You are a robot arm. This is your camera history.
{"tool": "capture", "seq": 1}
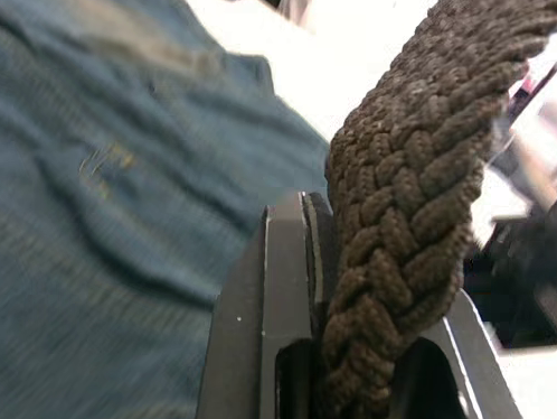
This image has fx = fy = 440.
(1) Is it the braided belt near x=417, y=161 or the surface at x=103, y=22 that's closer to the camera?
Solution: the braided belt near x=417, y=161
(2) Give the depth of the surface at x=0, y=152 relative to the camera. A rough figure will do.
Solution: 207 mm
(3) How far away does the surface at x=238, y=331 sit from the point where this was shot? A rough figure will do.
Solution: 61 mm
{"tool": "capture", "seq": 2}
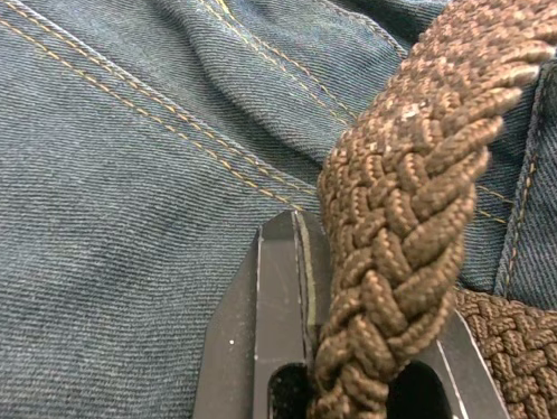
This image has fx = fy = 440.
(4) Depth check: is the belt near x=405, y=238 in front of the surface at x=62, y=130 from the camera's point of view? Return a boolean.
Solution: true
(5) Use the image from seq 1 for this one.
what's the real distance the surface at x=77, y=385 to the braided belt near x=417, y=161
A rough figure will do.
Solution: 139 mm
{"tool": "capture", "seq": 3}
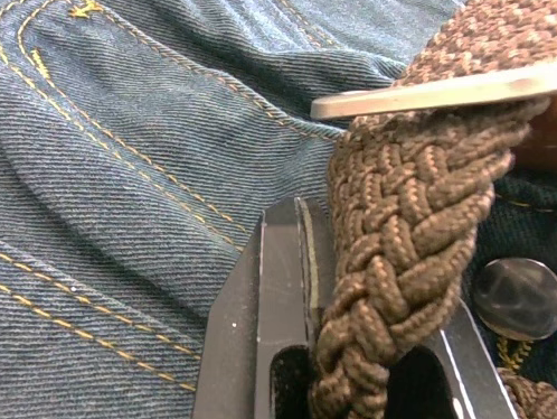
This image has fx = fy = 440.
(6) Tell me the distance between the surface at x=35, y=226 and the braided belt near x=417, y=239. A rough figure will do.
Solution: 78 mm
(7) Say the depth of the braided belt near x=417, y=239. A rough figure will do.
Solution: 54 mm
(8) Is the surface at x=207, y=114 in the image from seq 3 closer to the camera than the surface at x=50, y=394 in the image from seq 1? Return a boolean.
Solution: true
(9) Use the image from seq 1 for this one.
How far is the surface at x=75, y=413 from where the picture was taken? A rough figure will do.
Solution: 140 mm
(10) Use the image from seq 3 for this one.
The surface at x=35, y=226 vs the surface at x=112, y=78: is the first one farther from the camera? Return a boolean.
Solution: false
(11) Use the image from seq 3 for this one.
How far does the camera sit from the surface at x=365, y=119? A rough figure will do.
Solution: 71 mm
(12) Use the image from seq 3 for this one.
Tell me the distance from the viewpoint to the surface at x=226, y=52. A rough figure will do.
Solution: 131 mm
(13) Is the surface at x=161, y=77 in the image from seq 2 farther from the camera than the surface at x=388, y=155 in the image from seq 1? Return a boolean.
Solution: true
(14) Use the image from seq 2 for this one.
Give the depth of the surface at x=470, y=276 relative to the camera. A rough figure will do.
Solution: 101 mm
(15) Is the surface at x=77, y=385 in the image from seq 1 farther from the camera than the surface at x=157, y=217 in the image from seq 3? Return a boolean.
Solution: true
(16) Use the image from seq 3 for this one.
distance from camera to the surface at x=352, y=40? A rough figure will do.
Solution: 167 mm
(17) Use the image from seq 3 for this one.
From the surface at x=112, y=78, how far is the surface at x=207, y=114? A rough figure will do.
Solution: 27 mm
